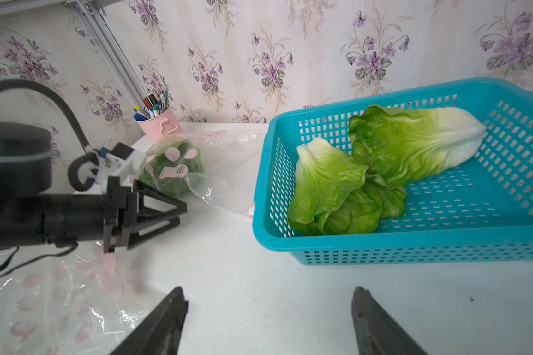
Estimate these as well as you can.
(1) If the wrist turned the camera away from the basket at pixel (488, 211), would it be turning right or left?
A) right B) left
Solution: B) left
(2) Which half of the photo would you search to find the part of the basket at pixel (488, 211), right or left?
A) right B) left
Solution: A) right
